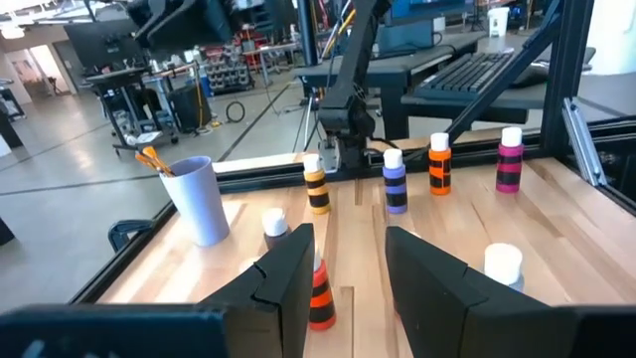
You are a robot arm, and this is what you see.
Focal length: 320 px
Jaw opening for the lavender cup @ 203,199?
6.5 cm

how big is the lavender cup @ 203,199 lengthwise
14.2 cm

